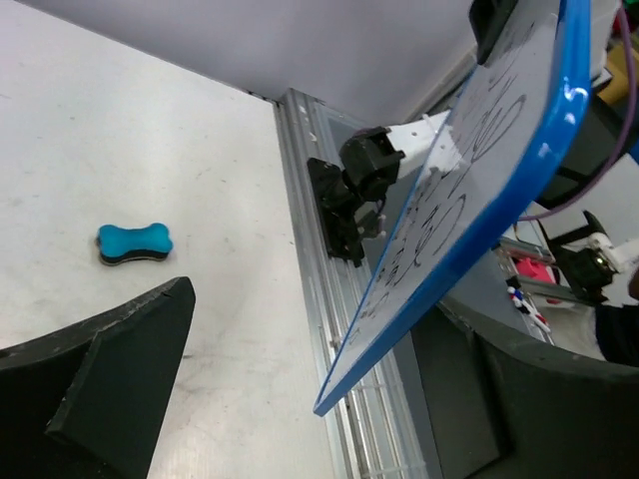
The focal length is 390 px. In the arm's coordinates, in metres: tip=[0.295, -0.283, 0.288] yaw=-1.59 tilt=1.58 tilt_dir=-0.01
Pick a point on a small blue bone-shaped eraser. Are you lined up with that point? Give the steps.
Small blue bone-shaped eraser: pixel (121, 244)
Spot straight below the gripper: (134, 441)
Gap right in the picture ≈ -0.068 m
Gap up in the picture ≈ 0.171 m
Picture right, in the arm's axes = (cos(yaw), sin(yaw)) = (cos(-1.59), sin(-1.59)) = (-0.019, -1.000)
Picture up, in the arm's axes = (-sin(yaw), cos(yaw)) = (1.000, -0.019)
Move = gap right · picture right + gap up · picture up = -0.068 · (-0.019, -1.000) + 0.171 · (1.000, -0.019) = (0.172, 0.065) m
Target = tip + move = (0.295, -0.283) + (0.172, 0.065) = (0.467, -0.218) m
Distance to move = √(0.172² + 0.065²) = 0.184 m
Lined up (within 0.02 m)? 0.184 ≥ 0.02, so no
